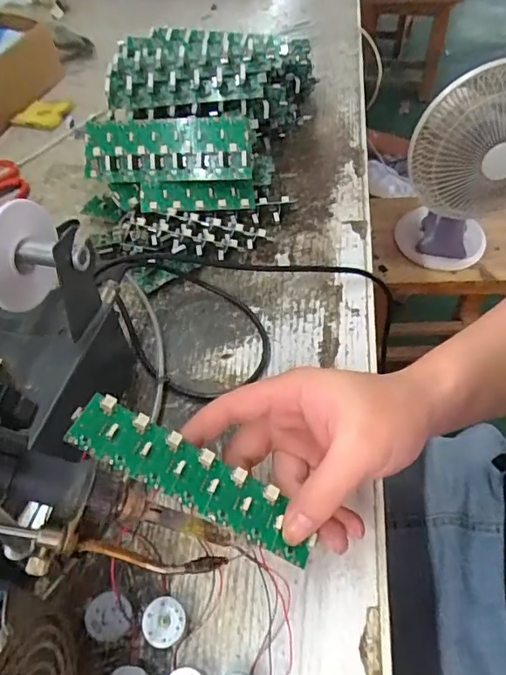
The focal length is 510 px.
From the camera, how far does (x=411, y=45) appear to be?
1.910m

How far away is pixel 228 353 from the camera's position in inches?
15.33

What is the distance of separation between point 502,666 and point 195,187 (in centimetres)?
43.7

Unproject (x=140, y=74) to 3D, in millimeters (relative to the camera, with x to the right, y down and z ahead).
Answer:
(-96, -226, 440)

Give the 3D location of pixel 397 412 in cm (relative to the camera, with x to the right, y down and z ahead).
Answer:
(7.8, 4.0, 27.5)

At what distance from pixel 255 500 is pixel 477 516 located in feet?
0.770

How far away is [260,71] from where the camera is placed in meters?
0.427

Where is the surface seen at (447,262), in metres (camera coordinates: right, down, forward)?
(0.322, -0.124, 0.844)

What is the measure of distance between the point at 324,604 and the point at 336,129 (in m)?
0.460

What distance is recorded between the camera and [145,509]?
209 millimetres

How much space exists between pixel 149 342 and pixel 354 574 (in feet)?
0.717

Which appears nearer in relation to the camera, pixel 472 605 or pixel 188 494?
pixel 188 494

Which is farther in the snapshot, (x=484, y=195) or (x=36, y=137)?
(x=484, y=195)

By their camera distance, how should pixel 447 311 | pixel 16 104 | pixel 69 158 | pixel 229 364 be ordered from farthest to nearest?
pixel 447 311, pixel 16 104, pixel 69 158, pixel 229 364

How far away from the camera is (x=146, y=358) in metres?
0.390

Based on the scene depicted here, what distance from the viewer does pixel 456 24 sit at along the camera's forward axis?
202.7 cm

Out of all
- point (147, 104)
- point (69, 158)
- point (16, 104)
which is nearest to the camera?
point (147, 104)

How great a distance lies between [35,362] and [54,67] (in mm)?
525

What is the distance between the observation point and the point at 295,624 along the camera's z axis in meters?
0.275

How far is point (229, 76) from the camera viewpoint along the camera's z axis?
42.9cm

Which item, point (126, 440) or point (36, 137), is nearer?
point (126, 440)

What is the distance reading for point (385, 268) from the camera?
83.7 centimetres

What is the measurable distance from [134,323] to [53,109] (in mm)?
337
